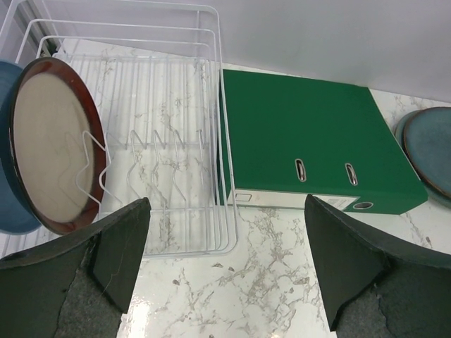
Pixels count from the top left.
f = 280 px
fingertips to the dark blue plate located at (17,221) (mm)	281
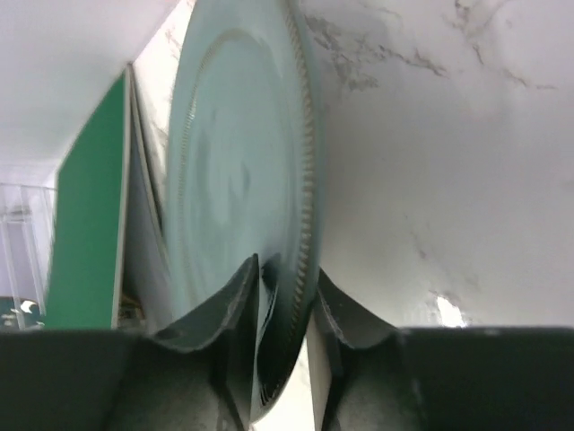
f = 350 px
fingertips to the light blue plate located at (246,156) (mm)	70
